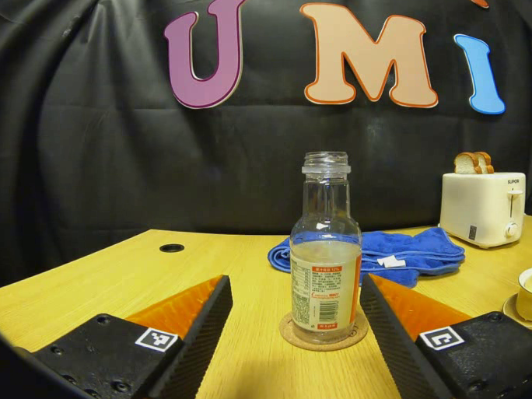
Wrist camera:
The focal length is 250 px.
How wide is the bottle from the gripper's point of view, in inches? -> The bottle: about 2.2 inches.
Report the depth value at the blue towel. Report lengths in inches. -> 13.3 inches from the camera.
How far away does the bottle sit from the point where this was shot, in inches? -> The camera is 7.1 inches from the bottle.
